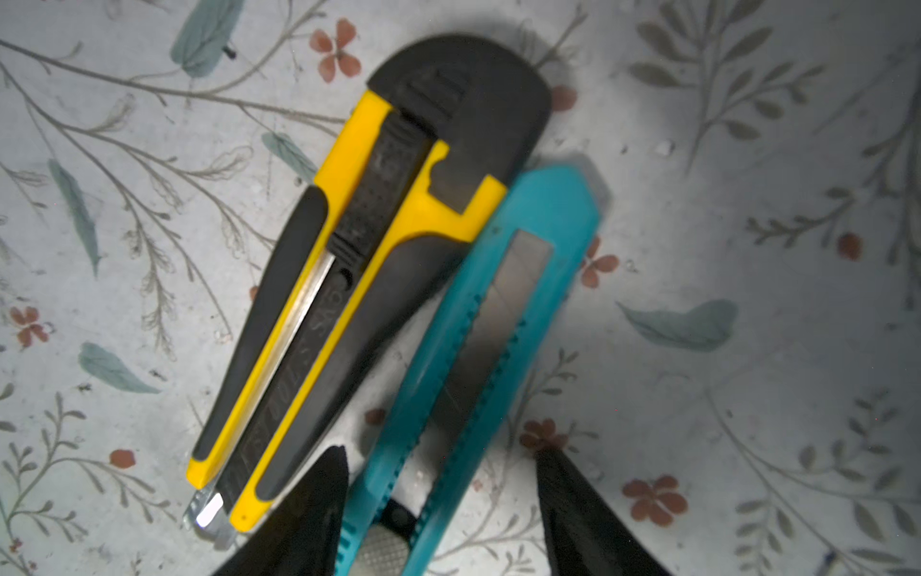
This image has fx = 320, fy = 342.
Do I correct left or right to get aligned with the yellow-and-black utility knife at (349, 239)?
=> Left
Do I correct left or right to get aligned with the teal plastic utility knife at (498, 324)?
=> Right
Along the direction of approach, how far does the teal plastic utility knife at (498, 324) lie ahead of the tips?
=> About 1.4 centimeters
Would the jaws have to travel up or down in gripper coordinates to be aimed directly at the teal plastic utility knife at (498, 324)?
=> Up
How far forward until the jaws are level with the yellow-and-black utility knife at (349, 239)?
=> About 1.0 centimeters
